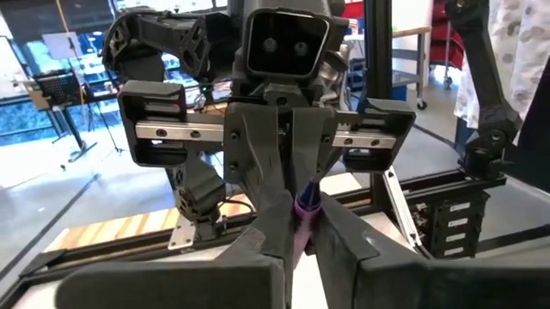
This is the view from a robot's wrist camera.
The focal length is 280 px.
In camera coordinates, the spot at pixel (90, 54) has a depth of ten feet.
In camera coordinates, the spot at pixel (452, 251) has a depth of two feet.
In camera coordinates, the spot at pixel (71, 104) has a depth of nine feet.
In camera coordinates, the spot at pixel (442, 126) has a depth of ten feet.
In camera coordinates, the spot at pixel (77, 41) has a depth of ten feet.
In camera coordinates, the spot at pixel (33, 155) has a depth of twelve feet.
